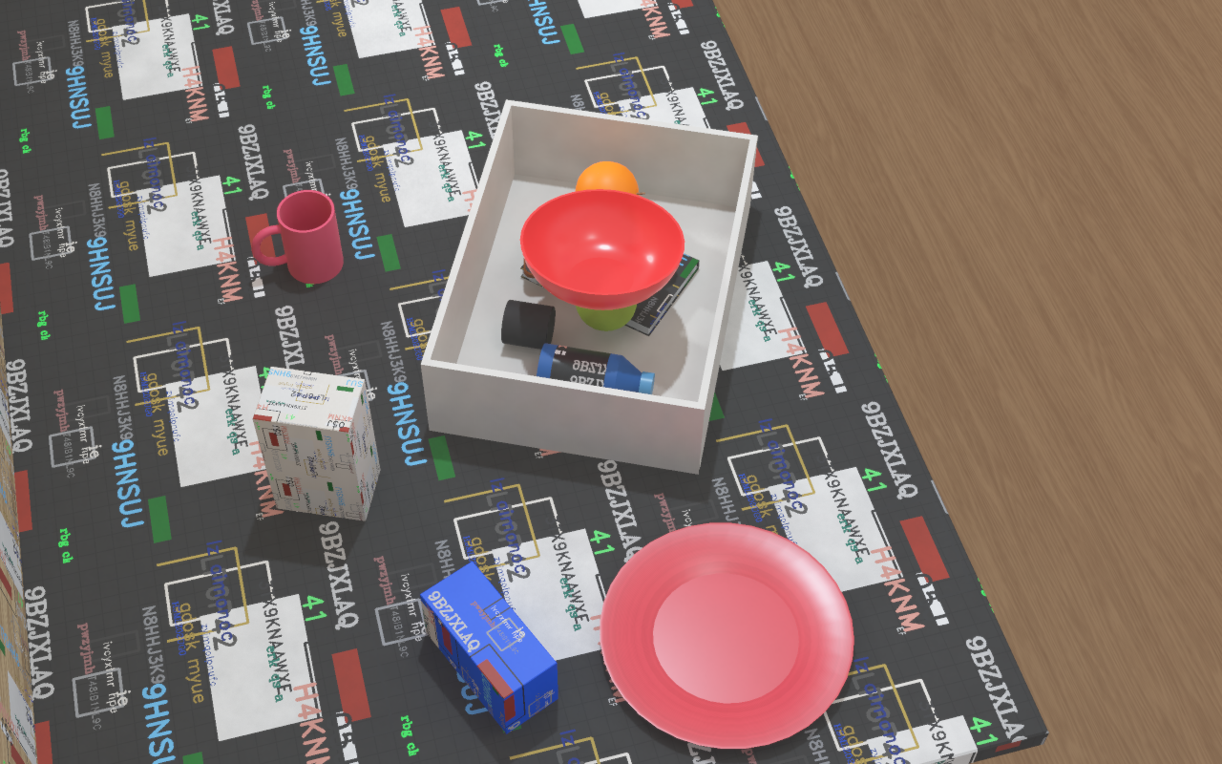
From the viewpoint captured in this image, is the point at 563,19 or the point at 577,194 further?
the point at 563,19

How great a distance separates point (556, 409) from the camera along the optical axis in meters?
1.82

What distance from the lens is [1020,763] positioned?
2554mm

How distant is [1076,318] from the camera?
3.06 meters

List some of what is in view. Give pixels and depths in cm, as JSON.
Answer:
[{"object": "bowl", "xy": [601, 247], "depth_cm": 194.2}]

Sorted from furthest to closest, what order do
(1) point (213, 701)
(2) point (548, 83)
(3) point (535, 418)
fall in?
1. (2) point (548, 83)
2. (3) point (535, 418)
3. (1) point (213, 701)

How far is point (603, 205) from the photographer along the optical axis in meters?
1.94

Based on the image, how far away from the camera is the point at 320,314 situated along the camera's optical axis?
199.2 centimetres

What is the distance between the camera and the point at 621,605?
5.749 feet

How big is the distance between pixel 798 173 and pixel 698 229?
1.24m

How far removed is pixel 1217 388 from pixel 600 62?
4.438 feet

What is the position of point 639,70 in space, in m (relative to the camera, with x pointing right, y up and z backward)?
(0.037, 0.405, -2.240)

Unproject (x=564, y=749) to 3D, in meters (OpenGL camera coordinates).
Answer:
(-0.045, -0.356, -1.673)

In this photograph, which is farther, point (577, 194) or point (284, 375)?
point (577, 194)

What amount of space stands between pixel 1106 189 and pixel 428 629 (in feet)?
6.50

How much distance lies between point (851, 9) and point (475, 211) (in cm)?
183.2

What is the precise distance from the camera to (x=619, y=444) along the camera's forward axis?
1848 millimetres

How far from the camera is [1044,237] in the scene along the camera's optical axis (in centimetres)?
317.6
